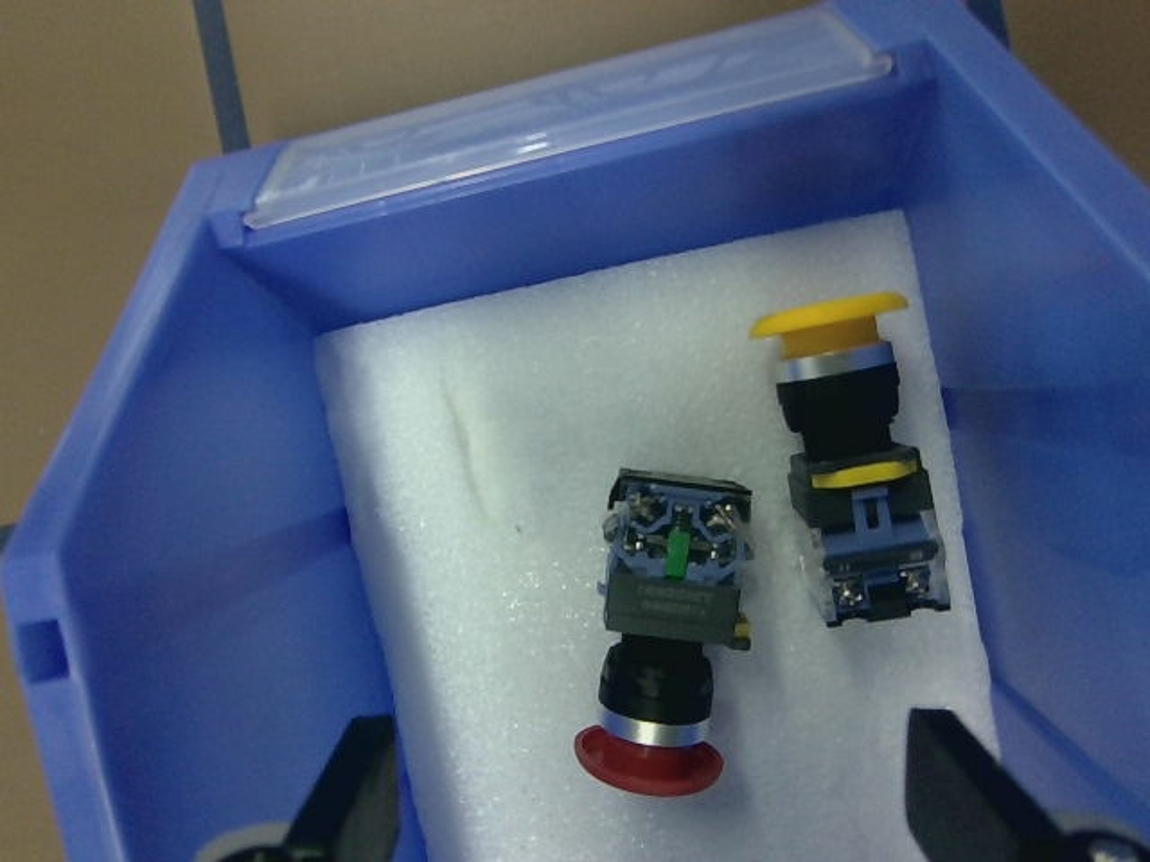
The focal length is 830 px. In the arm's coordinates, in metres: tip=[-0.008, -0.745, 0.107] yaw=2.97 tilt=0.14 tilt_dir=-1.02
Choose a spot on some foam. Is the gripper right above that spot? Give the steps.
Foam: pixel (489, 417)
Spot straight below the gripper: (650, 661)
Offset right in the image ≈ -0.045 m
Offset up in the image ≈ 0.062 m
Image right, in the arm's axes = (cos(yaw), sin(yaw)) = (cos(2.97), sin(2.97)) = (-0.985, 0.171)
Image up, in the arm's axes = (-sin(yaw), cos(yaw)) = (-0.171, -0.985)
Move = offset right × image right + offset up × image up = -0.045 × (-0.985, 0.171) + 0.062 × (-0.171, -0.985) = (0.034, -0.069) m
New position = tip + move = (-0.008, -0.745) + (0.034, -0.069) = (0.026, -0.814) m
Distance to move = √(0.034² + (-0.069)²) = 0.077 m
Lined up (within 0.02 m)? 0.077 ≥ 0.02, so no
